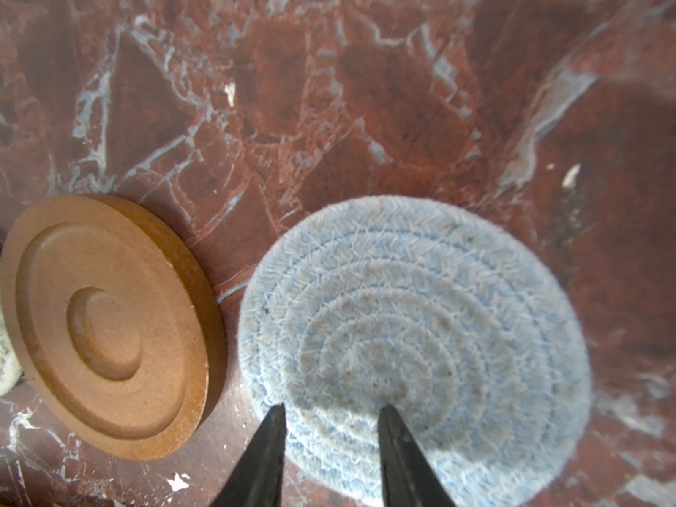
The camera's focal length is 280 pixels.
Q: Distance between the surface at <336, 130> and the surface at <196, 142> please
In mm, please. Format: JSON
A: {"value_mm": 51}
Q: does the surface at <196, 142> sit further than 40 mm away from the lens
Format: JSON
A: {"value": true}
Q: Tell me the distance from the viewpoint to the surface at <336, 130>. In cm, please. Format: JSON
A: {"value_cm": 8.8}
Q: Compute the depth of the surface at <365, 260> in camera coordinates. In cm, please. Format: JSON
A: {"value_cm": 8.6}
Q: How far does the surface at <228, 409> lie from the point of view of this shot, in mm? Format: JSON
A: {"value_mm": 120}
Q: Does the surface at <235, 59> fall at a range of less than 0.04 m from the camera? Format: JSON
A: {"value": false}
